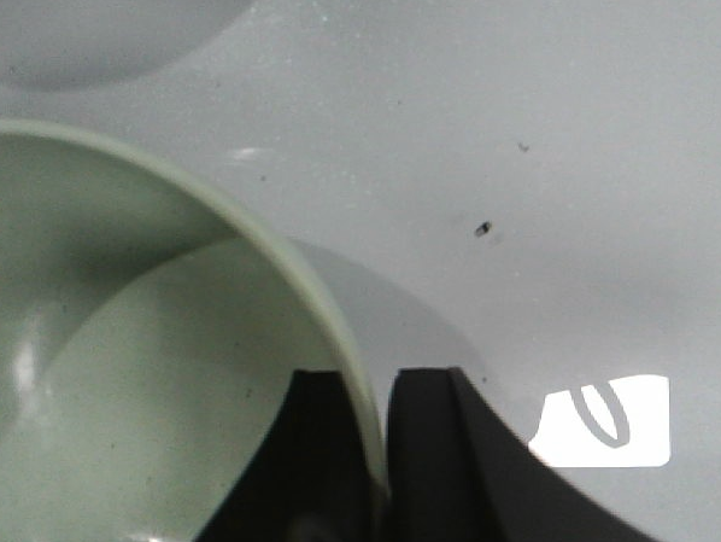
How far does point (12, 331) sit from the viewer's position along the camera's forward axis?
0.465 feet

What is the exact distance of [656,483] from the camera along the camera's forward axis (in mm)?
137

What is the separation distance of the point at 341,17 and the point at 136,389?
0.331ft

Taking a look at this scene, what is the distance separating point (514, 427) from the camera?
0.142m

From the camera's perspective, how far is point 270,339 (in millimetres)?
141

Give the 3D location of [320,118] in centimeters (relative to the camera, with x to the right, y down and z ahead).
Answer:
(-1.0, -3.6, 14.0)

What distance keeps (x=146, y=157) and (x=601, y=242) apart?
0.347 ft

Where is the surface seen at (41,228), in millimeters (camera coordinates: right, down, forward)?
(-71, -9, 134)

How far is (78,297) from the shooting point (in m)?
0.145

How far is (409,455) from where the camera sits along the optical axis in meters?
0.086

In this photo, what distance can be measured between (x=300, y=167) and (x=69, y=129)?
55 millimetres

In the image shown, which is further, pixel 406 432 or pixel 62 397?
pixel 62 397

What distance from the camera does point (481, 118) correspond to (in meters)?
0.135

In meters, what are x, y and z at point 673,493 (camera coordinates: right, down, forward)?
(0.072, 0.051, 0.137)

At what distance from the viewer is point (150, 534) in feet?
0.471

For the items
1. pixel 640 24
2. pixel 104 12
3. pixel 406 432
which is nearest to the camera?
pixel 406 432

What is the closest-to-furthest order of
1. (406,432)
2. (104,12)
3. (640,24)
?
1. (406,432)
2. (640,24)
3. (104,12)

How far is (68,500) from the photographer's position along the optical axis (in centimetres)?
14.4

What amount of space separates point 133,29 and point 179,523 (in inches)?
4.71

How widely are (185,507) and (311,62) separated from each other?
110 millimetres

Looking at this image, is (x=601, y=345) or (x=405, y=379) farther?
(x=601, y=345)

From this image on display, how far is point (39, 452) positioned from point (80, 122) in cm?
8.1

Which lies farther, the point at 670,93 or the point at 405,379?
the point at 670,93
